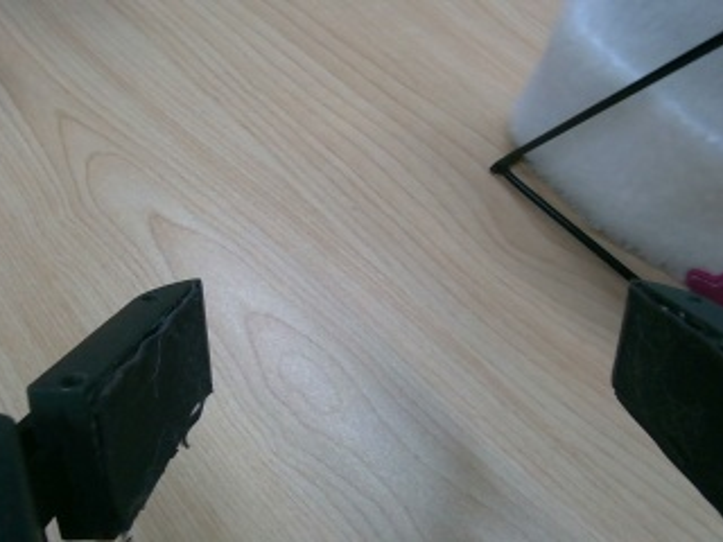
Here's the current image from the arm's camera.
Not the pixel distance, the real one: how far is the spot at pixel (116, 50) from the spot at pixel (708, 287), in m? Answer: About 0.271m
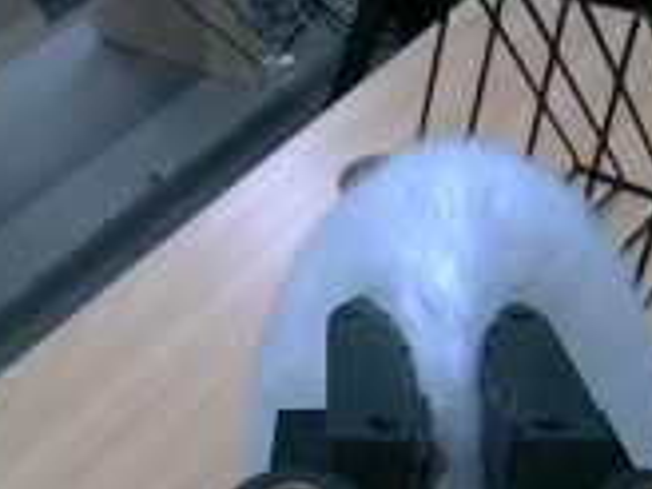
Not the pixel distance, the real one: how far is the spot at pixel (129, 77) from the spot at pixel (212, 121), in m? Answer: About 0.316m
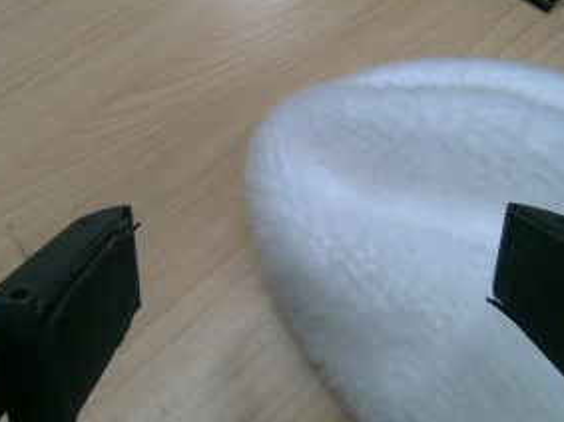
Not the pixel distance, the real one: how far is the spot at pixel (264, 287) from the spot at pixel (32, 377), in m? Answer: About 0.113m
